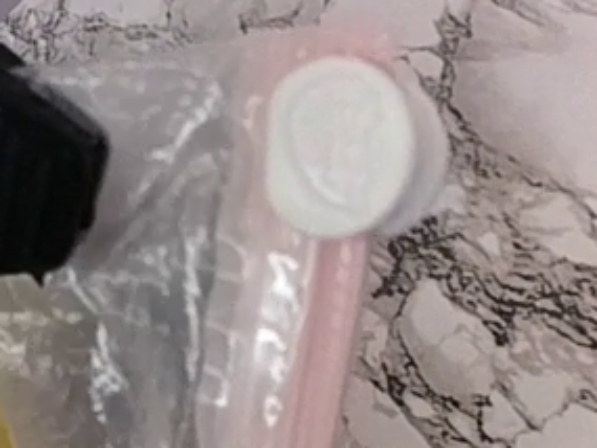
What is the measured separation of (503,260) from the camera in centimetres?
21.0

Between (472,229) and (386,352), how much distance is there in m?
0.047

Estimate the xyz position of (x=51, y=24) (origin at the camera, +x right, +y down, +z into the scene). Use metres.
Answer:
(-0.146, -0.125, 0.411)

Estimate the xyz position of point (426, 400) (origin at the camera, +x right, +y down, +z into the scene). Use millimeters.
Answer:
(37, 48, 196)

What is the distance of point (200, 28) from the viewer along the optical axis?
33.7cm

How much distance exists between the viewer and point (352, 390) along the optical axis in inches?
8.17

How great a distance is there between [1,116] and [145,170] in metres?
0.017

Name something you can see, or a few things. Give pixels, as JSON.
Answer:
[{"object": "pink strip", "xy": [296, 432]}, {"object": "white slider", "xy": [355, 147]}]

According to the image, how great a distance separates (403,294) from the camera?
217 mm

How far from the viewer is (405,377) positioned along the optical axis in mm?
203

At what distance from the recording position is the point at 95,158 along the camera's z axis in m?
0.072

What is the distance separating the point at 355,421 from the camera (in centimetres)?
20.1

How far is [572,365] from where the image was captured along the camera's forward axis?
184 millimetres

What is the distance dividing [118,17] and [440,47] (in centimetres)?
19.5

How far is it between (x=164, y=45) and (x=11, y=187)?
0.288 metres
